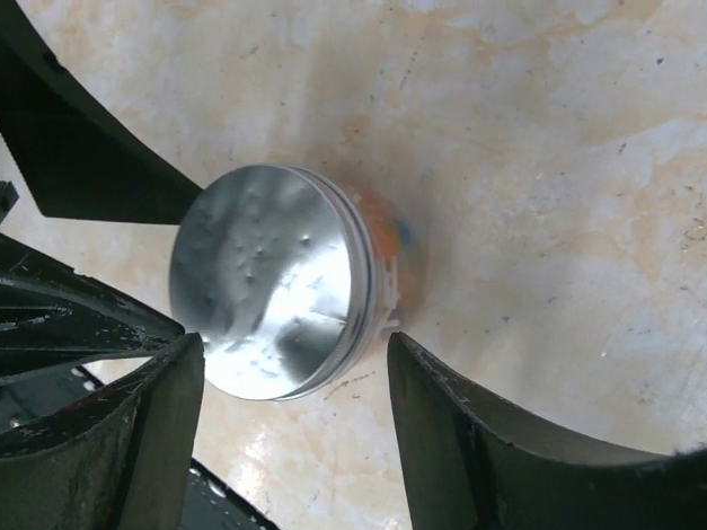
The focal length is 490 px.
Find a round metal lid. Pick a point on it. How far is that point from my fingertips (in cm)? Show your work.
Where the fingertips would meet: at (296, 341), depth ≈ 14.9 cm
Round metal lid: at (261, 267), depth ≈ 16.4 cm
Ahead = object depth - fingertip depth = 16.4 - 14.9 = 1.5 cm
Right of the fingertips ≈ -1.2 cm
Down from the fingertips ≈ -2.3 cm
Straight-line distance = sqrt(ahead^2 + right^2 + down^2) = sqrt(1.5^2 + (-1.2)^2 + (-2.3)^2) = 3.0 cm
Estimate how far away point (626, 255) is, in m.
0.17
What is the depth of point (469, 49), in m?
0.19
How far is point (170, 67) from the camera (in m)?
0.28
